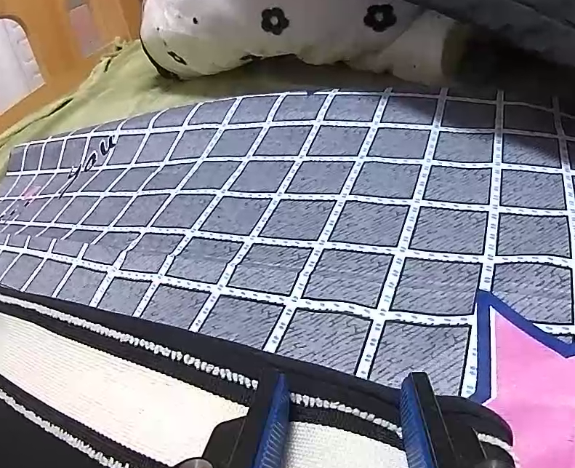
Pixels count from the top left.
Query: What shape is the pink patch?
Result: The pink patch is shaped like a star.
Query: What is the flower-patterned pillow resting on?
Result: The yellow-green sheet
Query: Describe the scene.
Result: The view shows what looks like a bed, with a grey checked cloth spread over yellow-green fabric and a white pillow with dark flowers behind it. A black and cream striped fabric edge runs along the front, near a pink star with a blue border. Two dark gripper fingers with blue inner pads reach in from the bottom.
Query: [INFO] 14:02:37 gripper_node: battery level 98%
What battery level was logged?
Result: The logged battery level was 98%.
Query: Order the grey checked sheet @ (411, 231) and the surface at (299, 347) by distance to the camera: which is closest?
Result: surface at (299, 347)
